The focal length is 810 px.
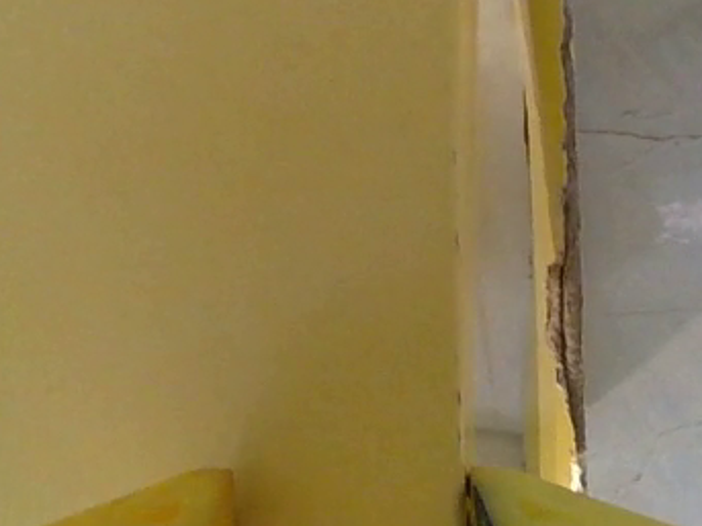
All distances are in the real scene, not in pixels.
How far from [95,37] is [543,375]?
100 mm

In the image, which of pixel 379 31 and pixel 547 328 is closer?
pixel 379 31

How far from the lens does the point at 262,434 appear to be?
0.093 m

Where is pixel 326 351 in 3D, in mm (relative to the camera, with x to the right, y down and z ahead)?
(-3, 10, 90)

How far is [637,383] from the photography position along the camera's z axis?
0.151 meters

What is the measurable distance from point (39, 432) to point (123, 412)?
1.4 centimetres

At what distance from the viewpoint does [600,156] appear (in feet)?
0.422

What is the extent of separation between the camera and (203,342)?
9.4 cm

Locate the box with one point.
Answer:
[80,82]

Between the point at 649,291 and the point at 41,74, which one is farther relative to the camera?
the point at 649,291

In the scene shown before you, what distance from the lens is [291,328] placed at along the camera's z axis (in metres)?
0.091

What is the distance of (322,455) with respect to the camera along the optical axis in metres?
0.091

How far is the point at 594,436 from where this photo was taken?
0.529ft

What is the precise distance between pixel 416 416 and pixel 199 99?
4.2 centimetres

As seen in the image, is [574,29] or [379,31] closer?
[379,31]

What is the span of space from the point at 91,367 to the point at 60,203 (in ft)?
0.068

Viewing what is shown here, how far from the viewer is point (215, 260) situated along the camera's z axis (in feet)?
0.303

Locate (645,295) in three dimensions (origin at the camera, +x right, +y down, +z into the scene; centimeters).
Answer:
(5.1, 0.6, 14.0)
